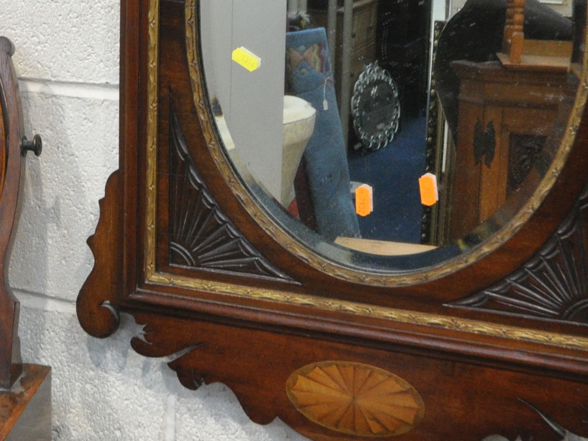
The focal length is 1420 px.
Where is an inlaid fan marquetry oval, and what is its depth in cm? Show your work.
Location: (355, 398)
Edge pixels: (289, 384), (424, 413)
Apparent span = √((424 − 289)² + (413 − 384)²) = 138 px
True span ≈ 12.6 cm
Depth = focal length × true span / apparent span = 1420 × 12.6 / 138 = 129.7 cm
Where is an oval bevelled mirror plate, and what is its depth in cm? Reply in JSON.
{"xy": [395, 15], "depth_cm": 121.8}
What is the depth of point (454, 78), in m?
1.218
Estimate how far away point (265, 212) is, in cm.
131.1
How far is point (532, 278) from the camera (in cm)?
123.4
